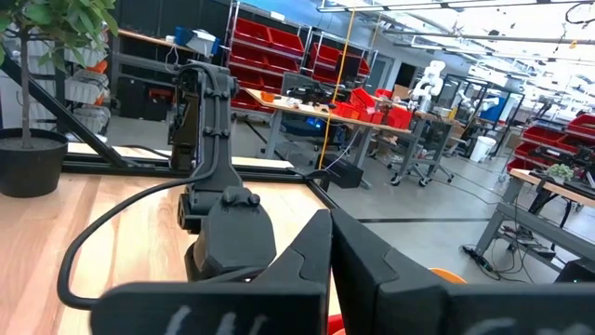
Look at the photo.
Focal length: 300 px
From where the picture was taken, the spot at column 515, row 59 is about 463 cm away.
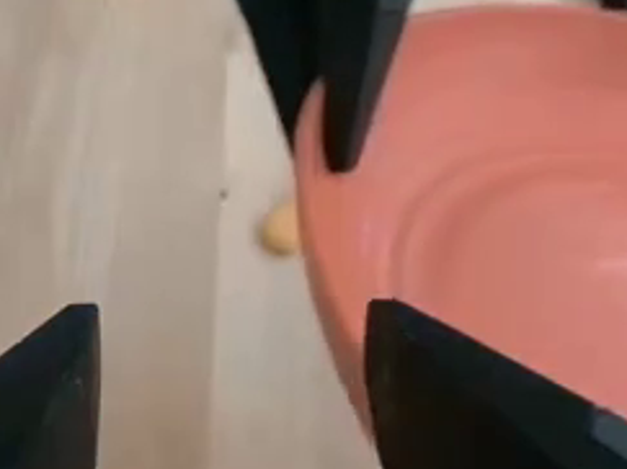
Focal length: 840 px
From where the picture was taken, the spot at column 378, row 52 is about 17 cm away.
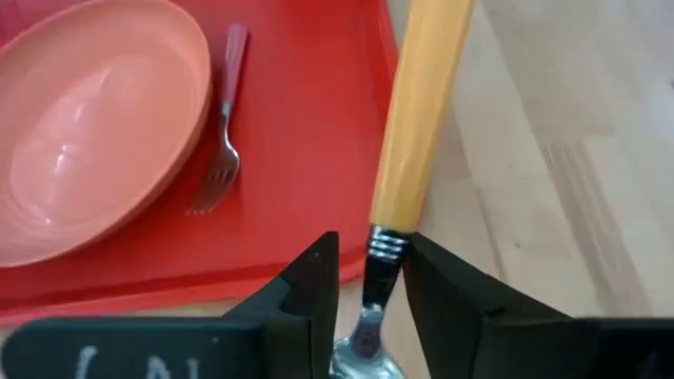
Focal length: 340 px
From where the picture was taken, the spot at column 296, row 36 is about 30 cm away.
